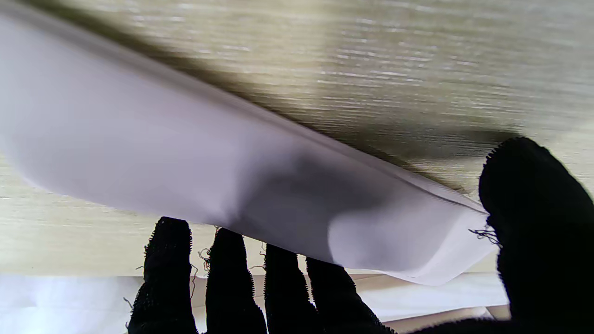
Query: Depth of pixel (72,227) from the viewer? Write numbers in words.
Result: Seventeen centimetres
Query: distance pixel (215,93) and pixel (498,312)
Write numbers in words.
Result: Sixty-eight centimetres
Query: Which of pixel (337,131) and pixel (498,312) is the camera farther from?
Result: Pixel (498,312)
Query: Between pixel (326,81) and pixel (575,145), which is further from where the shot was taken?
Result: Pixel (575,145)
